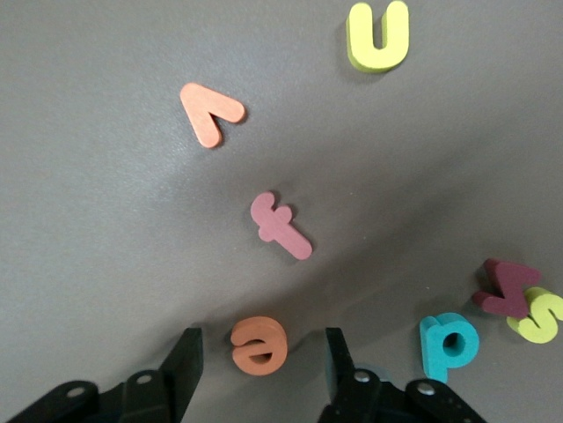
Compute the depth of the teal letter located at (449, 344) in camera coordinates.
16.0 cm
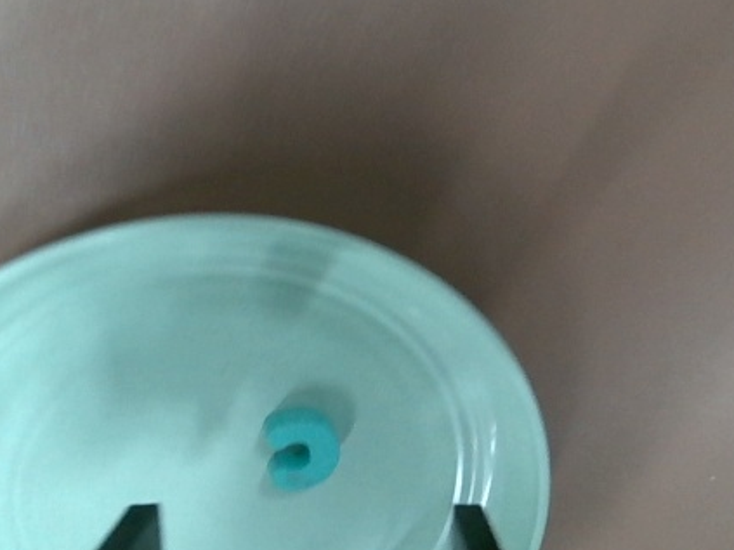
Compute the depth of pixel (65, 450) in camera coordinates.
18.5 cm
